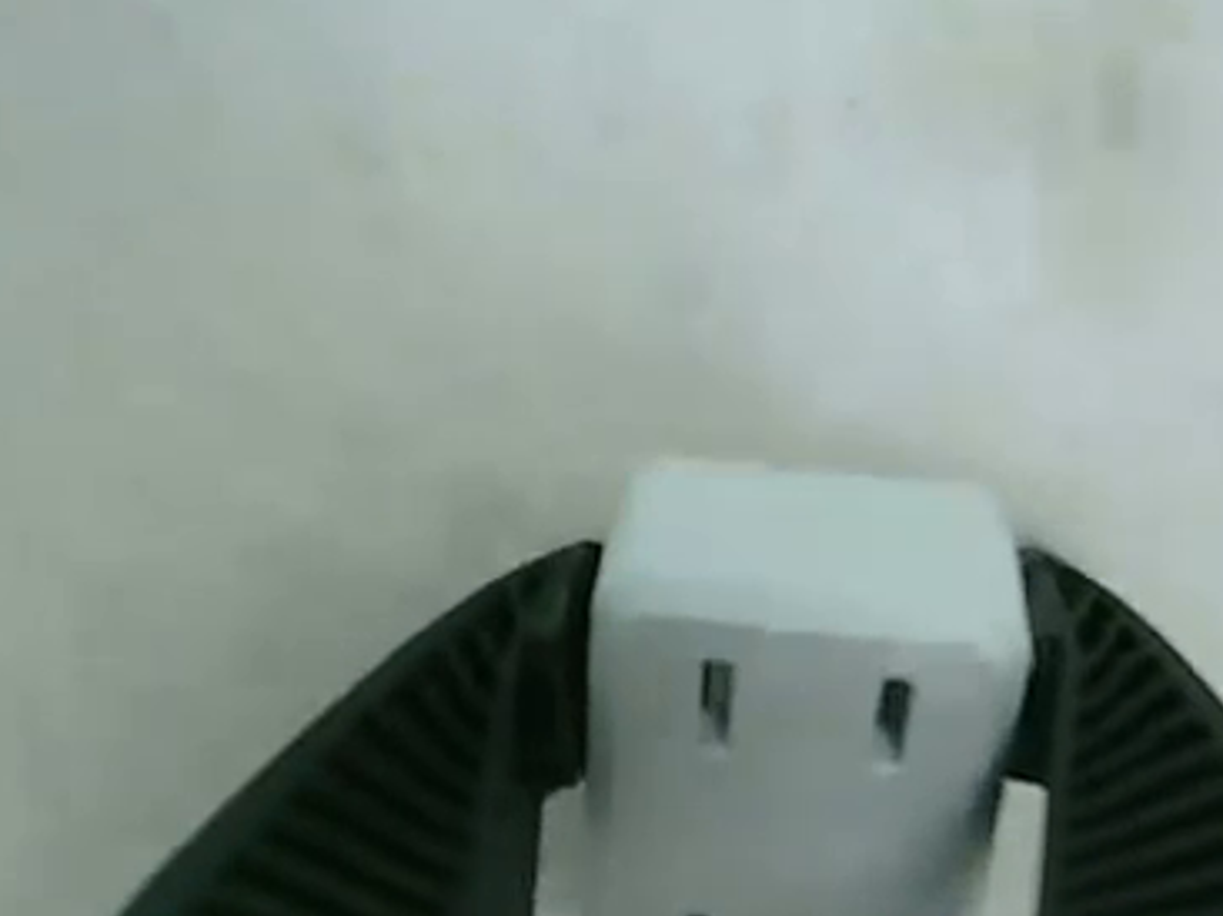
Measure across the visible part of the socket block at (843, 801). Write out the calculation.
Real size ≈ 3.3 cm
Edges: (585, 781), (995, 814)
Size in pixels = sqrt((995 - 585)^2 + (814 - 781)^2) = 411 px
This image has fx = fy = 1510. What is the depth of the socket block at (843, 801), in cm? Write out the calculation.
Distance from the camera = focal length * real size / size in pixels = 1510 * 3.3 / 411 = 12.1 cm
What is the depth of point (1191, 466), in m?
0.128
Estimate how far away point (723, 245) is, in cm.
13.1
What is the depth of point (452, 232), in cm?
13.7
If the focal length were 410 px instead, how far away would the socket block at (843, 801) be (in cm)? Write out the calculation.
Distance from the camera = focal length * real size / size in pixels = 410 * 3.3 / 411 = 3.3 cm
